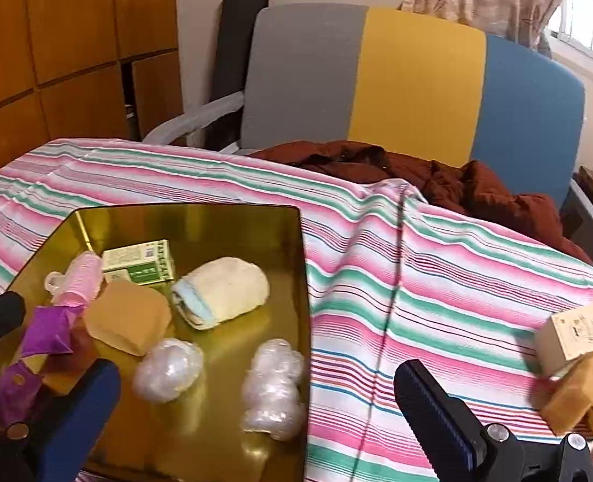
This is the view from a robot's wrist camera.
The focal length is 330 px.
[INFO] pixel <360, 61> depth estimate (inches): 35
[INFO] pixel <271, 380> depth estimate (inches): 8
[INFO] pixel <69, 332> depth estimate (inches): 9
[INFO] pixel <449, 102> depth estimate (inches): 33
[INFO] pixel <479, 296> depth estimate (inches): 13
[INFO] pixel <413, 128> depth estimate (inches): 35
